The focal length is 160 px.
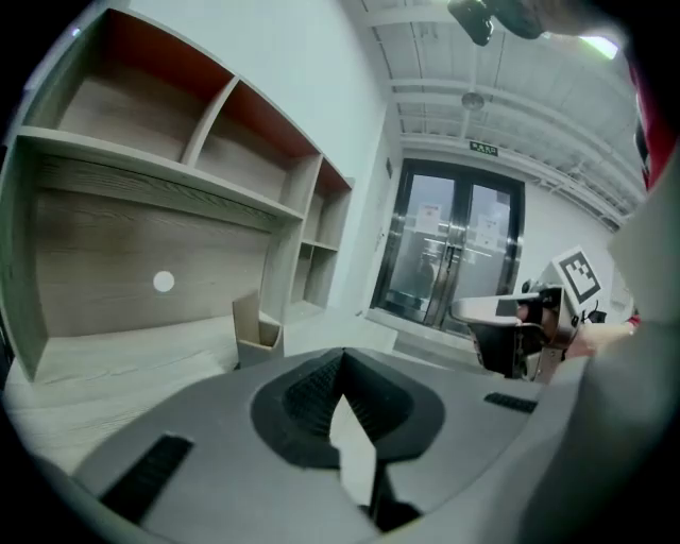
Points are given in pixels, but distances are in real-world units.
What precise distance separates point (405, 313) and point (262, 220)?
7.140ft

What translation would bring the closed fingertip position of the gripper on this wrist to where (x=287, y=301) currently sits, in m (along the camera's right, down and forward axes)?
(-0.172, 0.039, 0.356)

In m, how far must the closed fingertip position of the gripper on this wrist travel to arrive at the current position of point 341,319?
0.545

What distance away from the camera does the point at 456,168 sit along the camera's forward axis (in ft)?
5.819

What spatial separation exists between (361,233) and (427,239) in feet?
4.129

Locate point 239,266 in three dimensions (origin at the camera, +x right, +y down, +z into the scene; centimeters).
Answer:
(-30.1, -1.4, 42.7)

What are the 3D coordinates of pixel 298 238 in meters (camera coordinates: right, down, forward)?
(-0.124, -0.092, 0.441)

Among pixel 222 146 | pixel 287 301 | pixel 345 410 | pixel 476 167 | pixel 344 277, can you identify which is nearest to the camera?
pixel 345 410

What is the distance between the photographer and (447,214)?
188.3 cm

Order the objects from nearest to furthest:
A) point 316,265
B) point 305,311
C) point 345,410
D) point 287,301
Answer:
point 345,410
point 287,301
point 305,311
point 316,265

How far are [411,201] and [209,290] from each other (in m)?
2.415

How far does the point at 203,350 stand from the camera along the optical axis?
0.253 meters

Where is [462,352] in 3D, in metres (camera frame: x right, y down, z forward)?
(1.626, 1.096, 1.712)

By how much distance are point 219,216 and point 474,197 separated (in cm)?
269.7

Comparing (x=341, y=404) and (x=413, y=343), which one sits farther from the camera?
(x=413, y=343)

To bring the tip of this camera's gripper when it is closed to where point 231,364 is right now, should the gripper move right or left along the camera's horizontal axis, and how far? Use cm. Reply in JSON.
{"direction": "left", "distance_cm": 22.4}

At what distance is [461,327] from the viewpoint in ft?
6.000

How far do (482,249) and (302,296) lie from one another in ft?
7.618

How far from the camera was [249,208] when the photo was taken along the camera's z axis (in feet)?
1.279

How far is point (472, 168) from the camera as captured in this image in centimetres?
167.8

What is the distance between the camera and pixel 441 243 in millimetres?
1933

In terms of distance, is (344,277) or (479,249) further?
(479,249)

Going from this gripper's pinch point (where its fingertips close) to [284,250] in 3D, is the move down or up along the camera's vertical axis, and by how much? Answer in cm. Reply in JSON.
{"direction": "up", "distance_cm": 11.6}

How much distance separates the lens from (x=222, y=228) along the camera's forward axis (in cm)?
35.2

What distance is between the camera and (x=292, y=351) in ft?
1.179

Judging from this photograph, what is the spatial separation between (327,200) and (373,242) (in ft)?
3.497

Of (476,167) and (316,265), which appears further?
(476,167)
